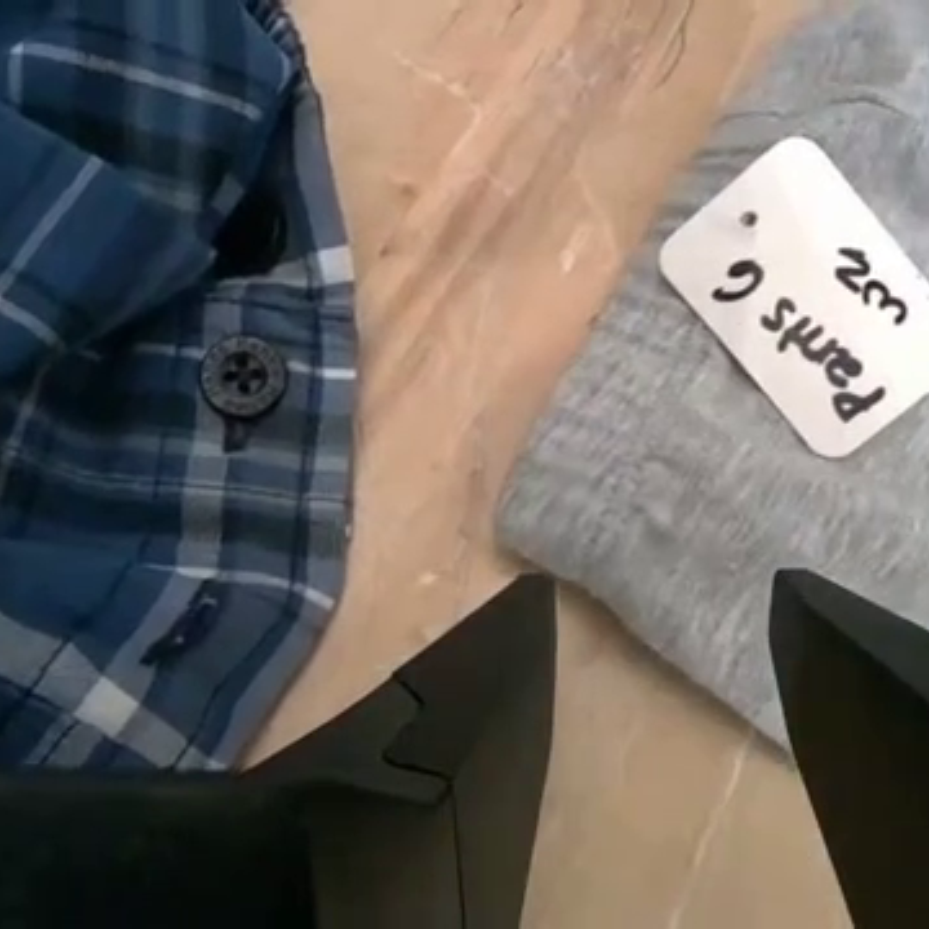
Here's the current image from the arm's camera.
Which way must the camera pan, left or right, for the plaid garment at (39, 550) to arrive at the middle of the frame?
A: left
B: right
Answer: A
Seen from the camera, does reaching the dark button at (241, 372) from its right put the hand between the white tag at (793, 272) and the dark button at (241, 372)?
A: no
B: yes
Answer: B
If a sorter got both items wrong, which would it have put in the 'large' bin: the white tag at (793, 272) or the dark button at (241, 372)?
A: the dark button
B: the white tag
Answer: A
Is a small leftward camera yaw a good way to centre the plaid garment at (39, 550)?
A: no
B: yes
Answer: B
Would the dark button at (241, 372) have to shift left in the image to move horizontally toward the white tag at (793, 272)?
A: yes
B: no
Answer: B
